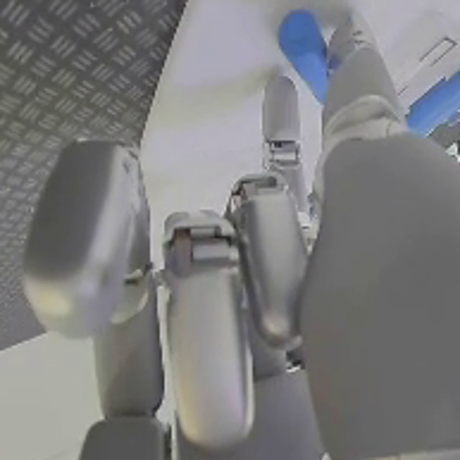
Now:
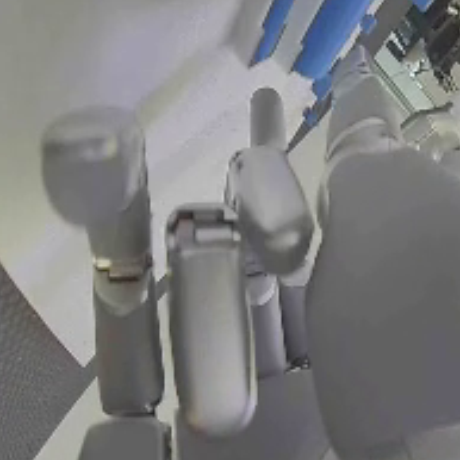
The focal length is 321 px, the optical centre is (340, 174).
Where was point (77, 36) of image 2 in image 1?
[285, 12]
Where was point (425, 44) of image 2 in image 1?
out of view
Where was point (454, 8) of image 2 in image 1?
out of view
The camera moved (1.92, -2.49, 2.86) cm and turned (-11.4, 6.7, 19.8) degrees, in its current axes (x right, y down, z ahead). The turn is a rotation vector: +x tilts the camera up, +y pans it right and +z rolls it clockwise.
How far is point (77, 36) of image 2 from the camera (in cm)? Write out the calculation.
In image 1: (285, 12)
Lens distortion: too large to triangulate
Depth ≈ 6.3 cm
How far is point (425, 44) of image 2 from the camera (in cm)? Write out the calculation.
In image 1: out of view, so can't triangulate
Depth ≈ 169.8 cm
